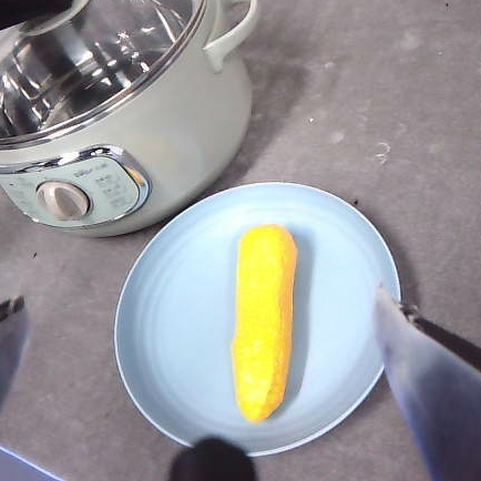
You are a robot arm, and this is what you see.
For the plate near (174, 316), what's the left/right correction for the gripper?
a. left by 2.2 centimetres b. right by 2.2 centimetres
a
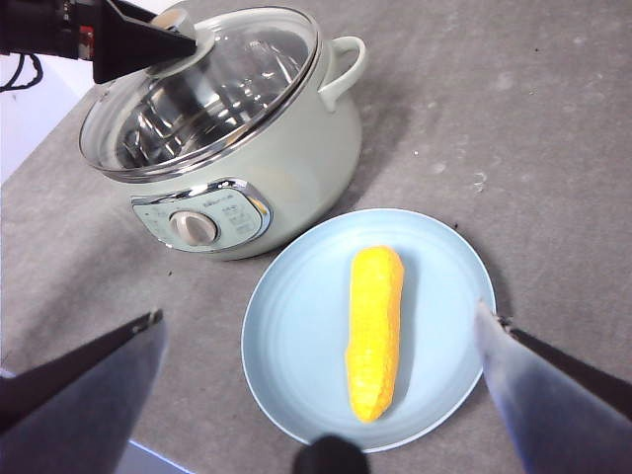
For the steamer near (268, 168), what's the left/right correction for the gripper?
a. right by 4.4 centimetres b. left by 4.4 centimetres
b
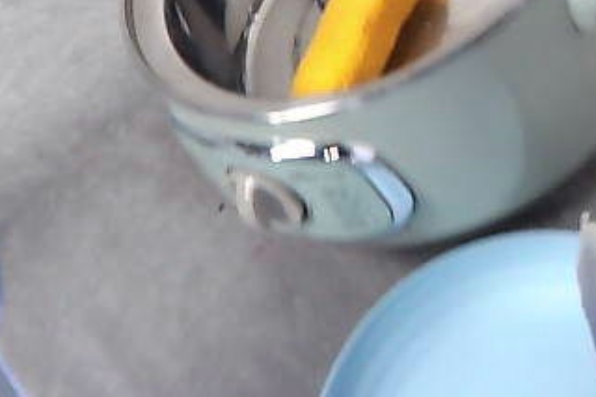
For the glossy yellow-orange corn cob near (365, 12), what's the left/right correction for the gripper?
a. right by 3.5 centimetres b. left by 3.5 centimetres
a
